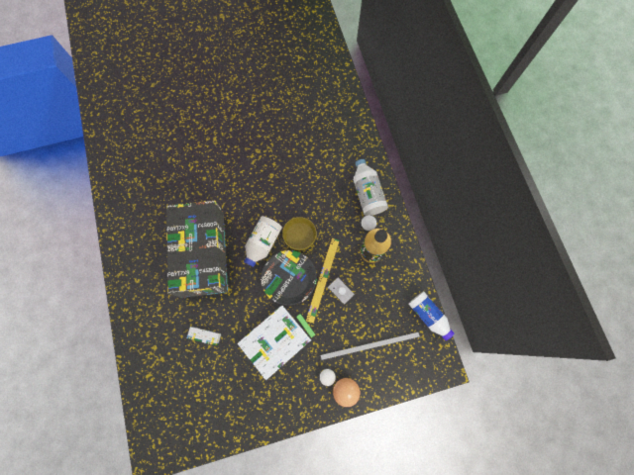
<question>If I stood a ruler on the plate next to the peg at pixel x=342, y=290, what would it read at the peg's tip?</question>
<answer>~0.7 centimeters</answer>
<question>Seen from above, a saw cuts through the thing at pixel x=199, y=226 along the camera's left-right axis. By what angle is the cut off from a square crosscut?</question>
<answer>~7 degrees</answer>
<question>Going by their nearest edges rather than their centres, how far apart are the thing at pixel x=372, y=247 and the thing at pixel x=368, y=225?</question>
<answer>~2.5 centimeters</answer>
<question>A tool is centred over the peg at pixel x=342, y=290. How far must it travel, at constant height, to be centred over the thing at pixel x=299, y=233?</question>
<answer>~19.6 centimeters</answer>
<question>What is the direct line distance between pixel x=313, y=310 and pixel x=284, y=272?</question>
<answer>~13.1 centimeters</answer>
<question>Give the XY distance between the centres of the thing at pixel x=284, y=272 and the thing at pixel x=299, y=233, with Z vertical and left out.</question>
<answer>~12.4 centimeters</answer>
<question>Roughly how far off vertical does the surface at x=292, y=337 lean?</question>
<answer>~90 degrees</answer>
